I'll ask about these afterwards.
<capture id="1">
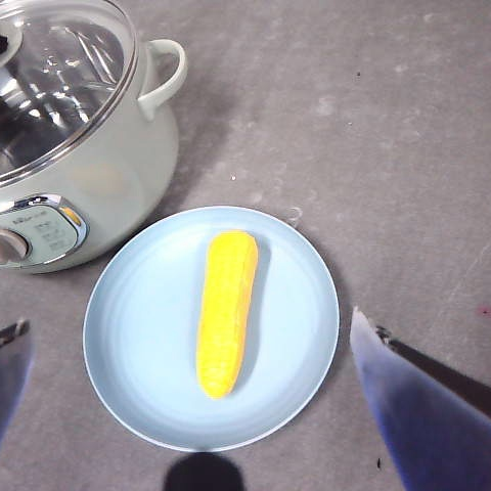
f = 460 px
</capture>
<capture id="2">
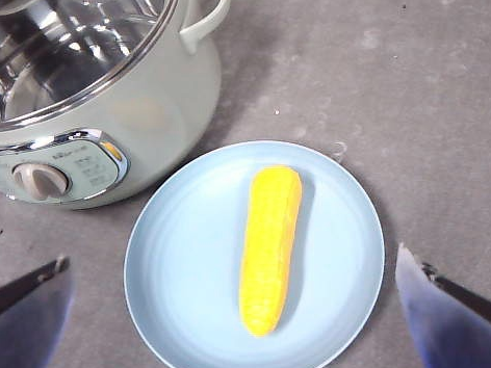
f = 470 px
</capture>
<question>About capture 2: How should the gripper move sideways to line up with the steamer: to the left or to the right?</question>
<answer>left</answer>
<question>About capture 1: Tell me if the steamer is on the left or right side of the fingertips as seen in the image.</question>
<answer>left</answer>
